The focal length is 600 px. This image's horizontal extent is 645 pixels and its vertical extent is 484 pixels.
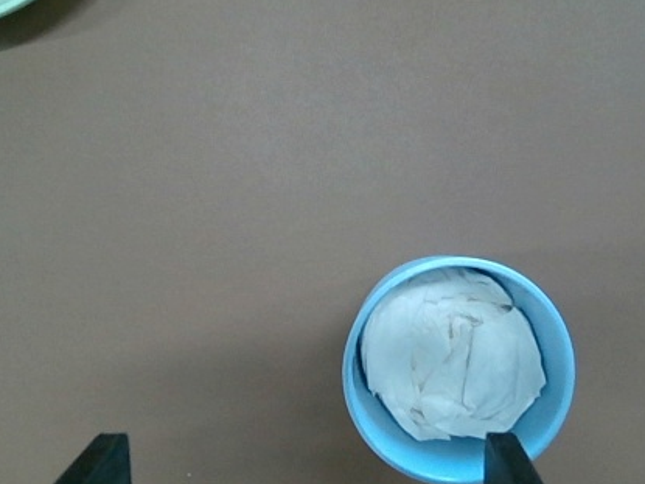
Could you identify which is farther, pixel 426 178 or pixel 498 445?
pixel 426 178

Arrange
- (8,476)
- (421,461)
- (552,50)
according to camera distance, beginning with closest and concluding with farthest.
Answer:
(421,461)
(552,50)
(8,476)

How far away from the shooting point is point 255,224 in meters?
0.31

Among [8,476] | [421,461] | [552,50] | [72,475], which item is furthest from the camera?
[8,476]

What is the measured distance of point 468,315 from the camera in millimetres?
229

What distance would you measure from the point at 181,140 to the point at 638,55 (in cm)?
23.3

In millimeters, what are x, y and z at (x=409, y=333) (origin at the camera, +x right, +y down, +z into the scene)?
(33, 35, 230)

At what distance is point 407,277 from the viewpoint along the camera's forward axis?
22.0 cm

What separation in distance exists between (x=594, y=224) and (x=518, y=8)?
0.376 ft

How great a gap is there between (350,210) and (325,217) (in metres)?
0.01

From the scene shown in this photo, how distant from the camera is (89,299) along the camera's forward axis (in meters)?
0.31

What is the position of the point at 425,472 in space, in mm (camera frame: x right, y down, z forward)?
(36, 79, 209)

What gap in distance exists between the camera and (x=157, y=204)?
0.31 meters

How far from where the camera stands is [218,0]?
302 mm

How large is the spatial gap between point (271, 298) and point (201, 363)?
1.94 inches

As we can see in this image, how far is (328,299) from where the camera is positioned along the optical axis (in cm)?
30.6

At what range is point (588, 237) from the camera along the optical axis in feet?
0.97

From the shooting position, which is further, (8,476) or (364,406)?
(8,476)

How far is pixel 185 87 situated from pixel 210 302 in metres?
0.11

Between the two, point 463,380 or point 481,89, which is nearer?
point 463,380

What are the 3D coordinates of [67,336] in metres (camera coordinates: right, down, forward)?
(-0.131, 0.048, 0.316)

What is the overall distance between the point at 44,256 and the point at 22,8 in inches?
5.02

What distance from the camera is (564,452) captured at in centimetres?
30.2
